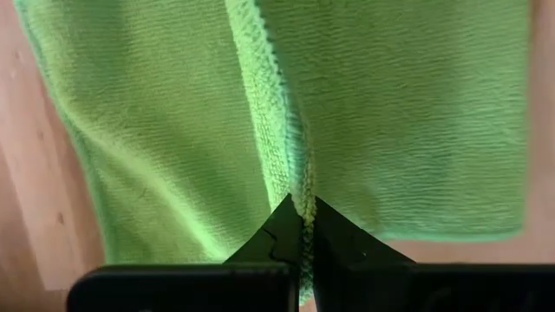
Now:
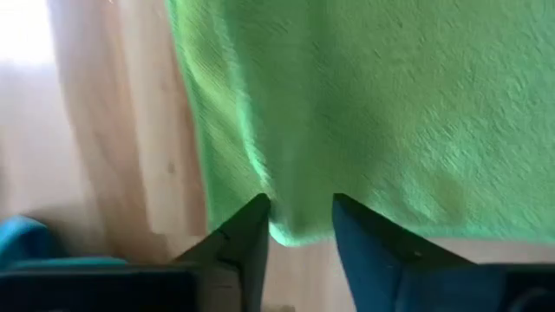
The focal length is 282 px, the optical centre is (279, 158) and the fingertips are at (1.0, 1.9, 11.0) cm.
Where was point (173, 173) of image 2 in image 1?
[64, 223]
